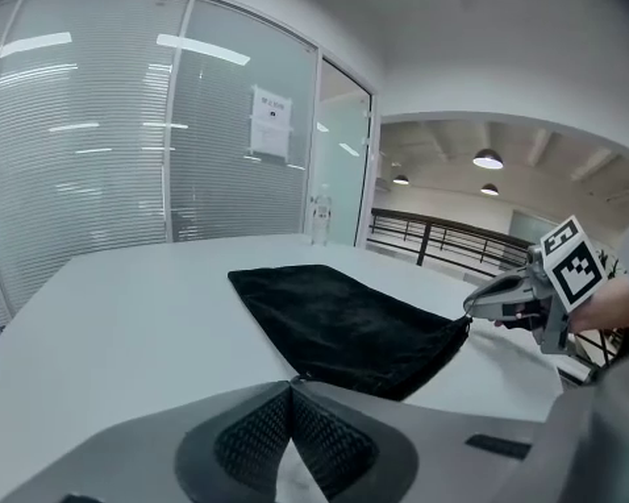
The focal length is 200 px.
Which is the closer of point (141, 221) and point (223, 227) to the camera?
point (141, 221)

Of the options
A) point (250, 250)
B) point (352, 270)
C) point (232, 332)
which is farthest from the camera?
point (250, 250)

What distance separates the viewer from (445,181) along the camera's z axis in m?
4.263

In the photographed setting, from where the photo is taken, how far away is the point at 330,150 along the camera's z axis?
1.849 meters

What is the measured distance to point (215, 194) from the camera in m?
1.122

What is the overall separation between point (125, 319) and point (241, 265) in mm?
276

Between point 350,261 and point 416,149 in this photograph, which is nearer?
point 350,261

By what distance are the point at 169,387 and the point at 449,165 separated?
18.196 ft

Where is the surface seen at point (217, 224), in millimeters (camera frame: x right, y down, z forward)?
(-608, -186, 1175)

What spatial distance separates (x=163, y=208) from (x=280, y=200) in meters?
0.825

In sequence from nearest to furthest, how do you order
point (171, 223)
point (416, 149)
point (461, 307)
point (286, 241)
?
point (461, 307)
point (286, 241)
point (171, 223)
point (416, 149)

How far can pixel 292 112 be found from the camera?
1.395 metres

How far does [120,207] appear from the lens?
0.741 meters

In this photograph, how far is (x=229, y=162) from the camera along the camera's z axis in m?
1.144

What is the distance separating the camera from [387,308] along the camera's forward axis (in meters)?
0.300

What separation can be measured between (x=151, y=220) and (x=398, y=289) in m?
1.185

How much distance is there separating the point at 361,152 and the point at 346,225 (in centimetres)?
84.9

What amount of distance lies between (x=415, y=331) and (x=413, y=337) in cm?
1.9

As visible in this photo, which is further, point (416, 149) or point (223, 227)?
point (416, 149)

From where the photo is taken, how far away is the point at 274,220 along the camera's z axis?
1.496 m

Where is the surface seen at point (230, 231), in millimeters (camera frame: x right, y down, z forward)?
(-550, -147, 1249)

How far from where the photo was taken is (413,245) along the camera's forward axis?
3.400 meters

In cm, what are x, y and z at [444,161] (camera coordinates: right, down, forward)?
(296.9, -212.3, 412.4)
